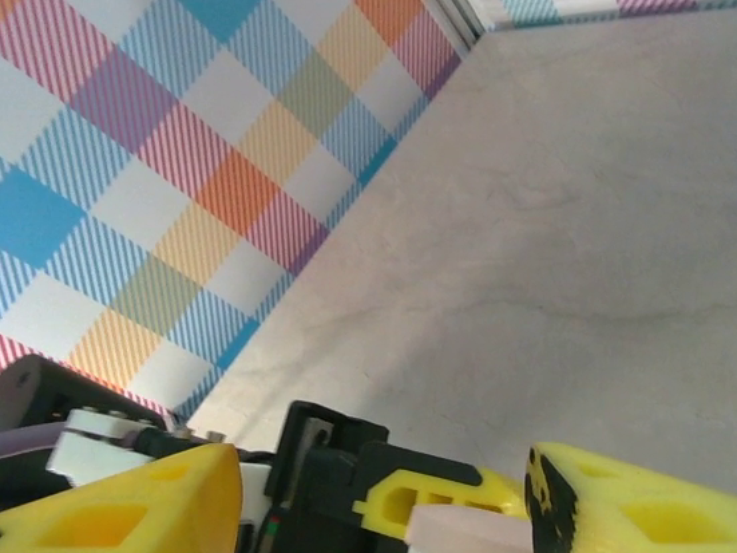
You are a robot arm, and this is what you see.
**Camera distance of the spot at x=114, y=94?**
About 60.5cm.

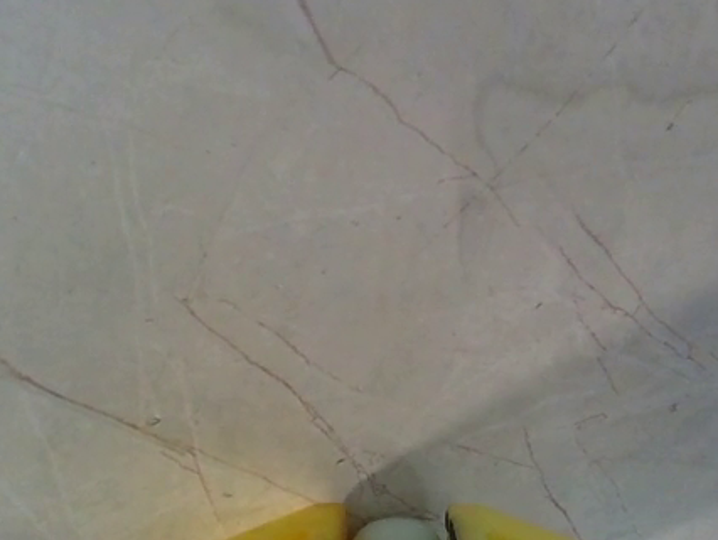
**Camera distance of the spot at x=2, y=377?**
About 7.5cm.

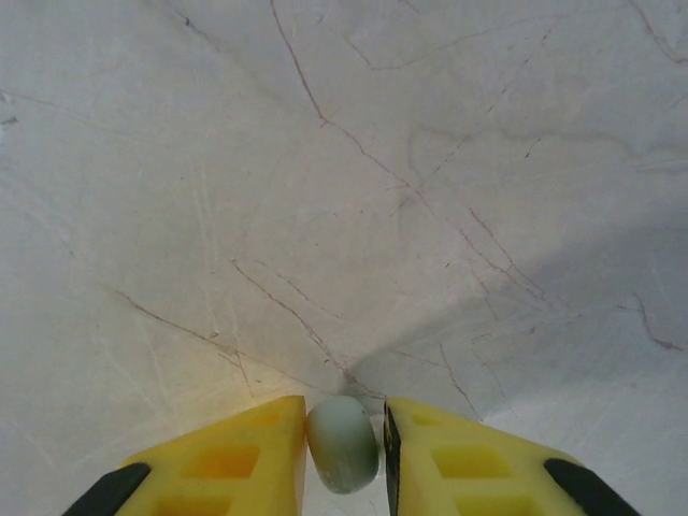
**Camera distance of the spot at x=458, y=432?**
About 7.2cm.

